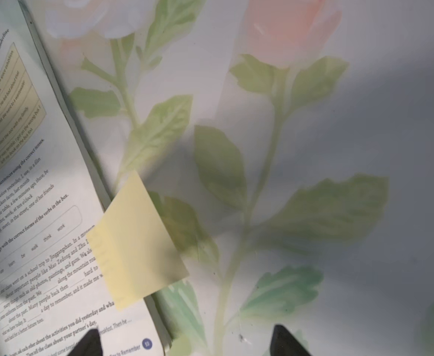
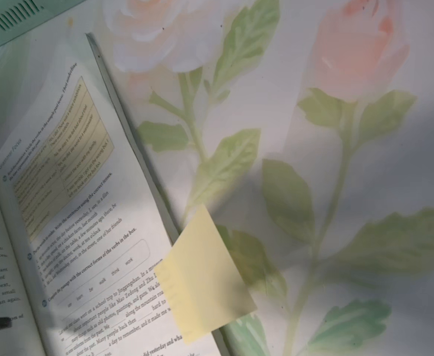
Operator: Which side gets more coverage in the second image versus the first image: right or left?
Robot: left
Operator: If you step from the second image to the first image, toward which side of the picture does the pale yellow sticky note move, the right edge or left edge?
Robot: left edge
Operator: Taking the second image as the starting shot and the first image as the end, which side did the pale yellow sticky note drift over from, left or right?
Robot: right
